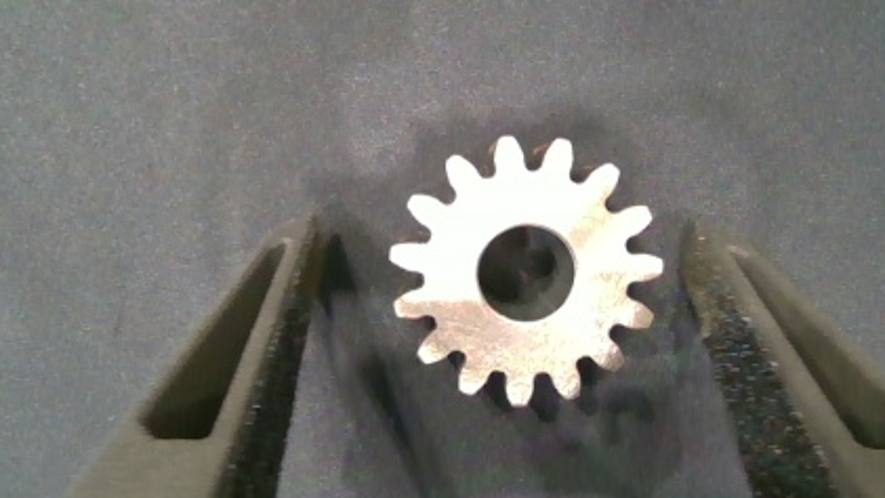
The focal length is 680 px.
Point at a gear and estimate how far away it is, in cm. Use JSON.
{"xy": [526, 267], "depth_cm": 12.5}
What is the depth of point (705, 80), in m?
0.12
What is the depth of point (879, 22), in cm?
12.4
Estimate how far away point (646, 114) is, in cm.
12.5
